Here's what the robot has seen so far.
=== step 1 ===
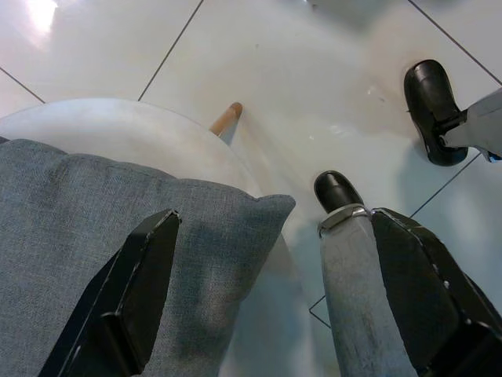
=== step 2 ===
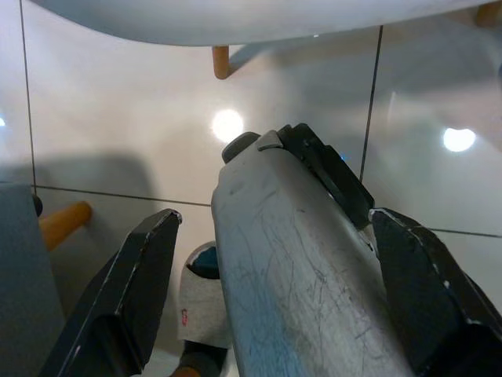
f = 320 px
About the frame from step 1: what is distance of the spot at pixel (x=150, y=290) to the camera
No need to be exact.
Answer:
~8 cm
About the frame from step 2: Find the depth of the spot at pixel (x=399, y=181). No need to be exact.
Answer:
~52 cm
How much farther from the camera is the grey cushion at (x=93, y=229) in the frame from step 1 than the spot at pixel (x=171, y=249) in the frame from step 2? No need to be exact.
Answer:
10 cm
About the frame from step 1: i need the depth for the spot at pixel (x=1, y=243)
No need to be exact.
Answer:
~21 cm
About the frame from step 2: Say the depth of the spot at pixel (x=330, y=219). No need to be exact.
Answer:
~13 cm
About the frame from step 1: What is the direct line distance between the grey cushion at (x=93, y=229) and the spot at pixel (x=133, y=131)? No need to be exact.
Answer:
~9 cm
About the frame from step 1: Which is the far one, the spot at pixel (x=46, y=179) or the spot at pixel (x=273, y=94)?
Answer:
the spot at pixel (x=273, y=94)
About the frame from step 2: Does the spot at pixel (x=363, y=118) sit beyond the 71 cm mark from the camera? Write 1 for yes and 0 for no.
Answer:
0
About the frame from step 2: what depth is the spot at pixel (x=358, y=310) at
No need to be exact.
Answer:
~10 cm
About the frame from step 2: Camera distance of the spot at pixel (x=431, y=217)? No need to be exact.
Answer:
~52 cm
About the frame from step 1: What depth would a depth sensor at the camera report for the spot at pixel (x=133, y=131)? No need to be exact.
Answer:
~26 cm
